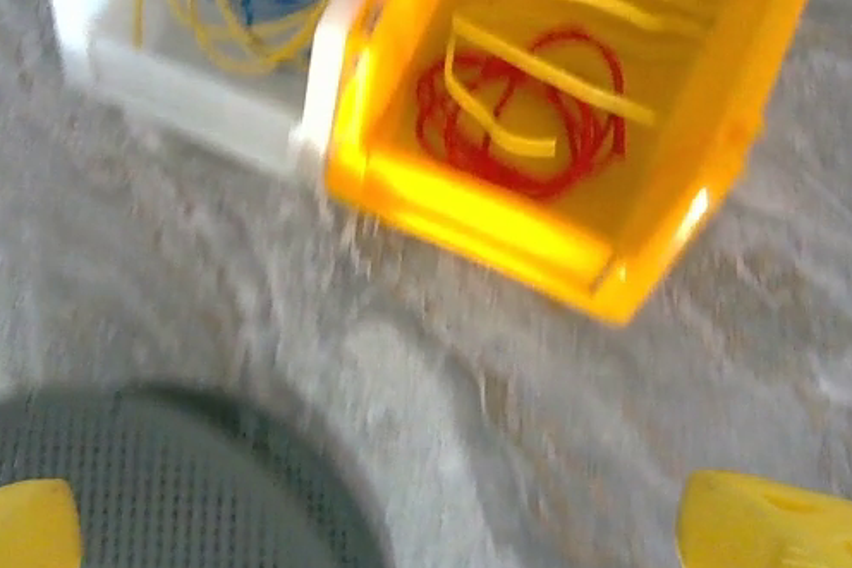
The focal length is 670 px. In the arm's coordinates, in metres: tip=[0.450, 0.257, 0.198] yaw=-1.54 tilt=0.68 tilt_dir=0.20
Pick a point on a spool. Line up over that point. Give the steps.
Spool: at (165, 512)
Going straight down, the gripper lands at: (437, 442)
Offset right in the picture ≈ -0.081 m
Offset up in the picture ≈ -0.017 m
Picture right, in the arm's axes = (cos(yaw), sin(yaw)) = (cos(-1.54), sin(-1.54)) = (0.031, -1.000)
Picture up, in the arm's axes = (-sin(yaw), cos(yaw)) = (1.000, 0.031)
Move = offset right × picture right + offset up × picture up = -0.081 × (0.031, -1.000) + (-0.017) × (1.000, 0.031) = (-0.020, 0.080) m
Goal = tip + move = (0.450, 0.257) + (-0.020, 0.080) = (0.430, 0.337) m
Distance to move = √((-0.020)² + 0.080²) = 0.082 m
Lined up already (within 0.02 m)? 0.082 ≥ 0.02, so no
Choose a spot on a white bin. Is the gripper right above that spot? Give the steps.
White bin: at (189, 95)
Going straight down, the gripper lands at: (437, 442)
Offset right in the picture ≈ -0.088 m
Offset up in the picture ≈ 0.133 m
Picture right, in the arm's axes = (cos(yaw), sin(yaw)) = (cos(-1.54), sin(-1.54)) = (0.031, -1.000)
Picture up, in the arm's axes = (-sin(yaw), cos(yaw)) = (1.000, 0.031)
Move = offset right × picture right + offset up × picture up = -0.088 × (0.031, -1.000) + 0.133 × (1.000, 0.031) = (0.130, 0.092) m
Goal = tip + move = (0.450, 0.257) + (0.130, 0.092) = (0.580, 0.349) m
Distance to move = √(0.130² + 0.092²) = 0.159 m
Lined up (within 0.02 m)? 0.159 ≥ 0.02, so no
